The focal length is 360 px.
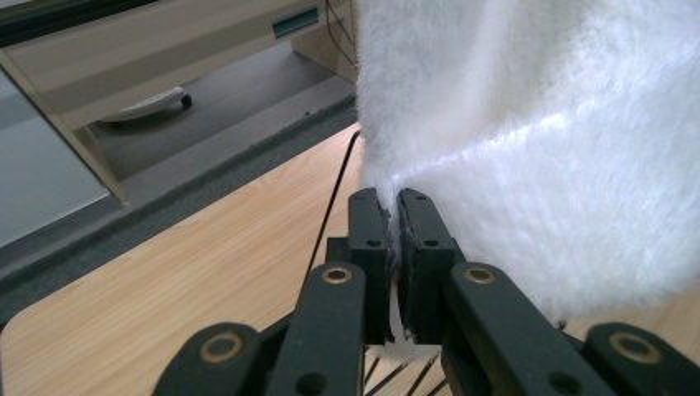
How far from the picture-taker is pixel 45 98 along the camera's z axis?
3.405ft

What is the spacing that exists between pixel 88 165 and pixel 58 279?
0.383 m

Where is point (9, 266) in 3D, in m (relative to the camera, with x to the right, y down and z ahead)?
(-1.109, 0.222, 1.157)

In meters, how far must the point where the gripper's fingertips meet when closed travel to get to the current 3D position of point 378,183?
0.015

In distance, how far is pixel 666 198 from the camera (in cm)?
12.0

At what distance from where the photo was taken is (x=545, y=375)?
0.047 metres

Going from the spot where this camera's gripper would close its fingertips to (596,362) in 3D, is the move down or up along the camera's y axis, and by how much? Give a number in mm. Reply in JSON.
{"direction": "down", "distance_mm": 17}

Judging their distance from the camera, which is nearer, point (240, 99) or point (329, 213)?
point (329, 213)

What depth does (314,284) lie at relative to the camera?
67 millimetres

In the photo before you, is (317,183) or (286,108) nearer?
(317,183)

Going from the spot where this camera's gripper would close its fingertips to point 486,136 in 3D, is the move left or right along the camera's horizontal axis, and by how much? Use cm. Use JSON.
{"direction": "right", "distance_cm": 3.6}

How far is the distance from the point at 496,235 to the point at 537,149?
0.032 meters

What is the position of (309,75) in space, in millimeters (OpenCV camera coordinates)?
(-212, -639, 1855)

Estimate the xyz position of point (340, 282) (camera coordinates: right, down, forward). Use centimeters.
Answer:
(-0.2, 1.6, 6.7)

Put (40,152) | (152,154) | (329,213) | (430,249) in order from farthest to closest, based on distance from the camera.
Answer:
(152,154) → (40,152) → (329,213) → (430,249)

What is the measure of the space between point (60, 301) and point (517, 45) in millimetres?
481

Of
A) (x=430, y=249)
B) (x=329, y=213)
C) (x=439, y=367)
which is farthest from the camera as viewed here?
(x=329, y=213)

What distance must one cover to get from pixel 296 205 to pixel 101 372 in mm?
251

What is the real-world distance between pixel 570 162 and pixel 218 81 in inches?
79.63

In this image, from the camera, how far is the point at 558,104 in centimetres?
11.4

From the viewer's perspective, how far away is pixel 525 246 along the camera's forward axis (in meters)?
0.124

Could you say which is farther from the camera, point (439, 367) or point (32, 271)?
point (32, 271)

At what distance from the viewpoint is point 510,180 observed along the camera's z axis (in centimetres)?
12.0

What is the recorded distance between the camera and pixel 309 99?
1.694 m

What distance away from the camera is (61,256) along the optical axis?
4.001 feet

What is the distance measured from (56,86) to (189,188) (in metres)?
0.500

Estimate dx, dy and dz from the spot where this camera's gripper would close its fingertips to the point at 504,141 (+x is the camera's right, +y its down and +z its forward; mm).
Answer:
(42, -27, 6)
